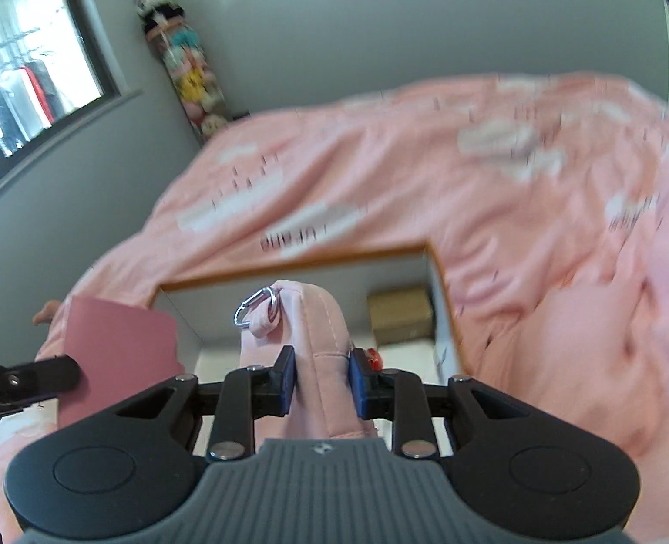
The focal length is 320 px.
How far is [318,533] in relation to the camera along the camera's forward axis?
36mm

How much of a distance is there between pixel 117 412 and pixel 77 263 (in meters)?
1.553

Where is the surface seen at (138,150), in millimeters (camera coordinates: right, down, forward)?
(-1069, -675, 1468)

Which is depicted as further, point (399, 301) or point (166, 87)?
point (166, 87)

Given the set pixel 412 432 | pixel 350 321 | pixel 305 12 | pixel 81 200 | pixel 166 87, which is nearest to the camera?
pixel 412 432

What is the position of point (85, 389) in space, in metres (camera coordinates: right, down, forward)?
(-0.116, 0.054, 0.111)

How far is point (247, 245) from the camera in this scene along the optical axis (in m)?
0.477

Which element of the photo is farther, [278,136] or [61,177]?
[61,177]

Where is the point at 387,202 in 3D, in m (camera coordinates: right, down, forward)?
(0.069, -0.091, 0.418)

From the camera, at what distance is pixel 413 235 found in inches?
15.41

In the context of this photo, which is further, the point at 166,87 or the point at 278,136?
the point at 166,87

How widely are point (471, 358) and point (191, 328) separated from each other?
1.070ft

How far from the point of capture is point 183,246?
0.492 m

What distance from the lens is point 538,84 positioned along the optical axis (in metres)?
0.739

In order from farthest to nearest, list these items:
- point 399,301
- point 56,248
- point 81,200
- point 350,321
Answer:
point 81,200 → point 56,248 → point 350,321 → point 399,301

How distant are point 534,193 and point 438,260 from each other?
27.8cm

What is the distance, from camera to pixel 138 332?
153mm

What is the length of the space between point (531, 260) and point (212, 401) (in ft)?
1.202

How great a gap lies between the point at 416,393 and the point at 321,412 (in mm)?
42

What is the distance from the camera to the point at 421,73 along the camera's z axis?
5.092ft

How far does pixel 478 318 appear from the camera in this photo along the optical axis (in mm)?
327

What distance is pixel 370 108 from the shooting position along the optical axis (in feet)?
2.588

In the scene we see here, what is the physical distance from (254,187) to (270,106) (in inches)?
63.87
